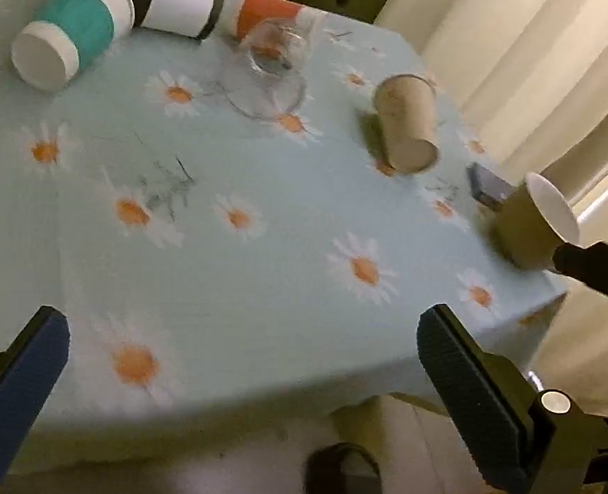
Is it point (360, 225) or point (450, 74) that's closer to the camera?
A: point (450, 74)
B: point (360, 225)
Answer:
B
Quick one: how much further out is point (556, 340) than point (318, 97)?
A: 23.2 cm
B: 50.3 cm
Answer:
B
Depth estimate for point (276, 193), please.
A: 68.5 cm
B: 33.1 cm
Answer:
B
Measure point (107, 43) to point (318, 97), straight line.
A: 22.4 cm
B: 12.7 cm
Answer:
A
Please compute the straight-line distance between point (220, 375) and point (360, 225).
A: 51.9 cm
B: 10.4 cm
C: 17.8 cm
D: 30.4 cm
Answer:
C
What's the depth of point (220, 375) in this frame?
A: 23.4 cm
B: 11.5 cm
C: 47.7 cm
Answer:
A
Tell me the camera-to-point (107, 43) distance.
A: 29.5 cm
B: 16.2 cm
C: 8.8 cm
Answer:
A
